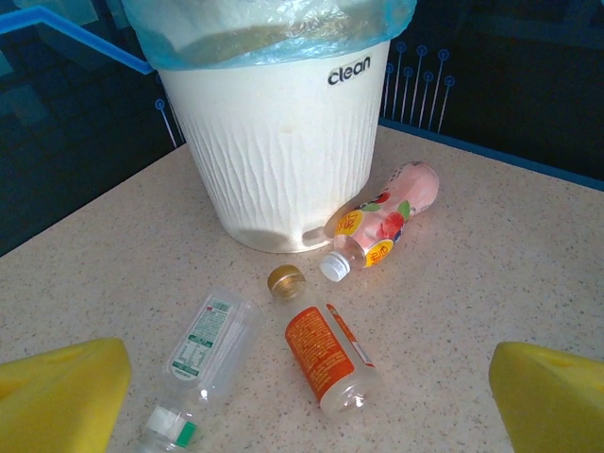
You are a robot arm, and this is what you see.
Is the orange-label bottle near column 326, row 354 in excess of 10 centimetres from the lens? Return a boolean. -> True
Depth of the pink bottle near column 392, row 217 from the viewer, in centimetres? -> 42.9 centimetres
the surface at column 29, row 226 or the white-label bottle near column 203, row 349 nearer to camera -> The white-label bottle near column 203, row 349
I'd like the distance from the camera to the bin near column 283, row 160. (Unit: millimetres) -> 369 millimetres
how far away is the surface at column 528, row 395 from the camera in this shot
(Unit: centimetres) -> 7.8 centimetres
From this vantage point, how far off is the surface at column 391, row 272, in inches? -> 17.5 inches
